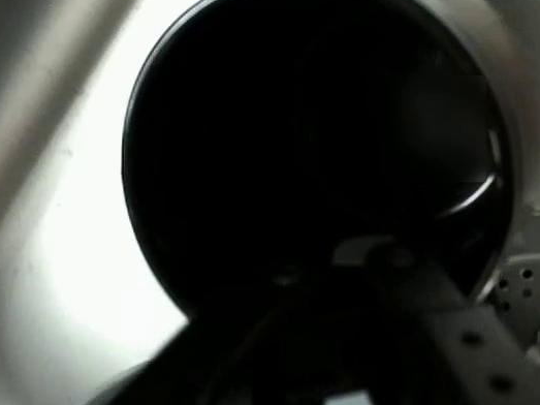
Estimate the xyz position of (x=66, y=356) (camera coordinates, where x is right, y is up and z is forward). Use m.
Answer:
(-0.080, -0.061, 0.324)

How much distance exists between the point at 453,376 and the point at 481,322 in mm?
12

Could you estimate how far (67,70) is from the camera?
0.293 meters

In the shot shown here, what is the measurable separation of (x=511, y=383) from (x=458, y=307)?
1.8 cm

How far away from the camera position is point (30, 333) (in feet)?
1.077

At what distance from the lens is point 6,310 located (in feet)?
1.081

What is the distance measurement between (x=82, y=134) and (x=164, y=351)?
0.676 ft

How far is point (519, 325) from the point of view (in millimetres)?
252

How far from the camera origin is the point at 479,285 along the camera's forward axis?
0.507 feet

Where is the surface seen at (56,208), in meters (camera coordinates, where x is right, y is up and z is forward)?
(-0.082, -0.002, 0.310)

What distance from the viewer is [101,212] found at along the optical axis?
11.95 inches

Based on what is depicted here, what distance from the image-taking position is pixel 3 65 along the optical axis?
29.9 cm

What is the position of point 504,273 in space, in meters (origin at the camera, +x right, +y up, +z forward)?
(0.079, -0.024, 0.250)

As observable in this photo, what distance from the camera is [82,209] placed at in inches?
12.06

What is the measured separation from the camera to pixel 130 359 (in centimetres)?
31.4
